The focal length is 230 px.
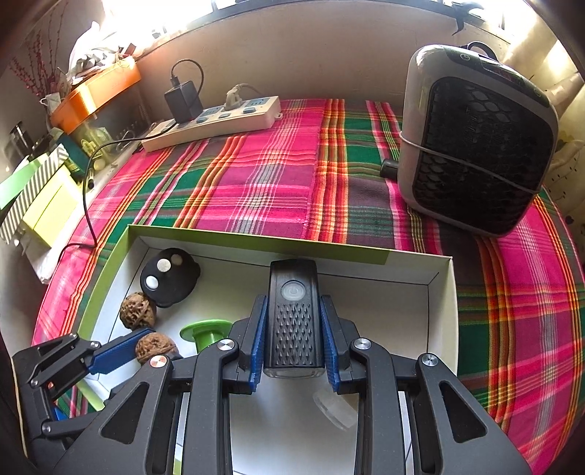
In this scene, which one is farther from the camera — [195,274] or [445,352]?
[195,274]

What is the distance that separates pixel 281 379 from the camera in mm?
112

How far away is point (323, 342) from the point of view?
0.096 metres

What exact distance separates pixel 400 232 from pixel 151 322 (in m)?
0.194

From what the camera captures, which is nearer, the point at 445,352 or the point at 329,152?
the point at 445,352

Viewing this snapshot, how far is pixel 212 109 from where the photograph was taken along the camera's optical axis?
1.023 ft

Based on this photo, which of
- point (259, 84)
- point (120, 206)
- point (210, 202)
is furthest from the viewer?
point (259, 84)

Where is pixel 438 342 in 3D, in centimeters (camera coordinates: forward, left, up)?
(9.4, -7.9, -5.2)

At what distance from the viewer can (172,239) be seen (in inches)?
6.14

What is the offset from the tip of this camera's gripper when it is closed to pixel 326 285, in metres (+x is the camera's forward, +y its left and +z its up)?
(0.010, -0.021, 0.011)

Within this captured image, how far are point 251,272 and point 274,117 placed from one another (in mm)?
239

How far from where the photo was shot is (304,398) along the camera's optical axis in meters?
0.104

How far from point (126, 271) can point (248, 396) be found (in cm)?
14.6

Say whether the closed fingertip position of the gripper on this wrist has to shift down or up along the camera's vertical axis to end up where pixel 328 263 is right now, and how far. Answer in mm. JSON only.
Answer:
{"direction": "up", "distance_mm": 26}

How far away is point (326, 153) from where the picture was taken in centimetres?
22.5

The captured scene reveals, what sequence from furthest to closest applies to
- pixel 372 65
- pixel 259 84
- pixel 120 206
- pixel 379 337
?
pixel 259 84
pixel 372 65
pixel 120 206
pixel 379 337

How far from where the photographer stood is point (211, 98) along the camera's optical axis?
39.3cm

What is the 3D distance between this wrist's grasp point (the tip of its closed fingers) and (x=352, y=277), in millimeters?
41

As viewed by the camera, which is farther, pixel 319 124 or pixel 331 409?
pixel 319 124

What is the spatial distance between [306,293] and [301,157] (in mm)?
164

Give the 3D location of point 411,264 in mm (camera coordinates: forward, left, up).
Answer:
(111, -66, -11)

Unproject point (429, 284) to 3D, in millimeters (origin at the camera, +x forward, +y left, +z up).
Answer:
(124, -89, -25)

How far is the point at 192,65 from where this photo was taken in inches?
13.05

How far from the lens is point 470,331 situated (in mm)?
105

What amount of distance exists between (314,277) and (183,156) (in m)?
0.275

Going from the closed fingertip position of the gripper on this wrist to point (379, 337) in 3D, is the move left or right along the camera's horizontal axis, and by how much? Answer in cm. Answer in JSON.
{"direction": "right", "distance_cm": 5.0}

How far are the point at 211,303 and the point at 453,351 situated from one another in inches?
5.79
